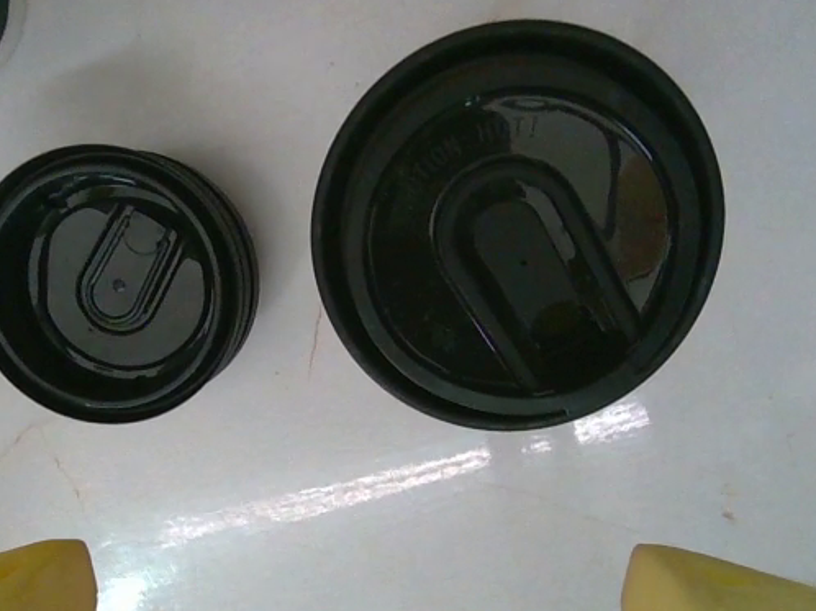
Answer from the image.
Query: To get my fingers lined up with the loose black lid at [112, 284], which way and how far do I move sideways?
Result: Left by 85 millimetres
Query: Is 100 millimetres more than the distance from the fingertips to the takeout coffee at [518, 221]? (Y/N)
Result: Y
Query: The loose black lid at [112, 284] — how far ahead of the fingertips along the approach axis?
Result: 138 millimetres
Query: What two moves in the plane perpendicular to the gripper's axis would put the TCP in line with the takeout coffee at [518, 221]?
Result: Right by 31 millimetres and up by 37 millimetres
